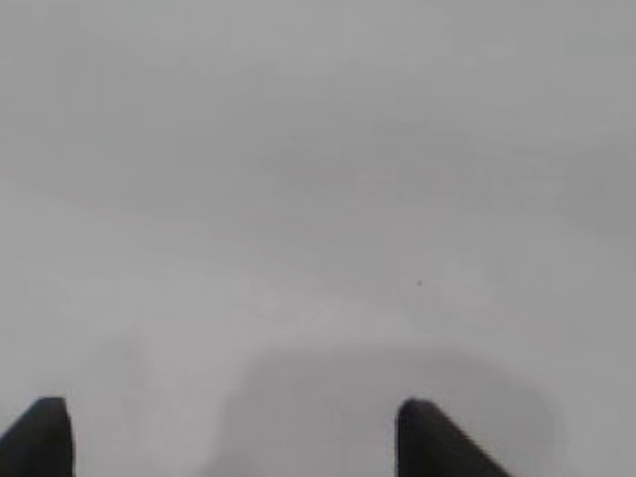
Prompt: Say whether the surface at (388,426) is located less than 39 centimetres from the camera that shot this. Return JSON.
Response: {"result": true}

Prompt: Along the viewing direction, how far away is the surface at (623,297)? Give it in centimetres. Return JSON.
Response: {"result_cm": 27}

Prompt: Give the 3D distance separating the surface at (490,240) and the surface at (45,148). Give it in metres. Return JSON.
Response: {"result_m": 0.16}

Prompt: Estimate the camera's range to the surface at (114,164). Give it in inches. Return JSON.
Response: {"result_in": 12}

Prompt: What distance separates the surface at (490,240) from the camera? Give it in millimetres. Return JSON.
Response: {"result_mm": 278}

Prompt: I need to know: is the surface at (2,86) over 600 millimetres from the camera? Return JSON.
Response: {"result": false}

